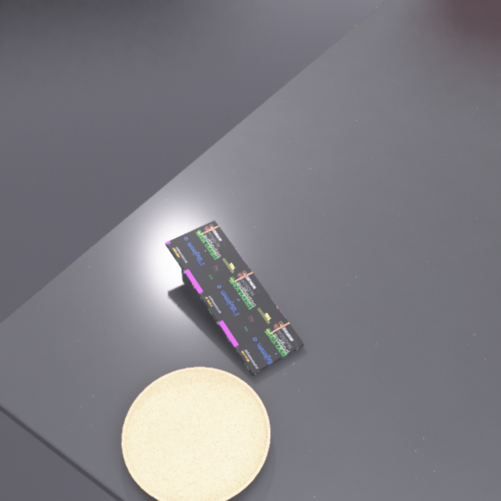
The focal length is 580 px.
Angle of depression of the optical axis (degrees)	47
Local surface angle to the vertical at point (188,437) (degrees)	90
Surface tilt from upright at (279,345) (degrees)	78
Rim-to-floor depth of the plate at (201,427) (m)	0.013
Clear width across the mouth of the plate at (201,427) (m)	0.172
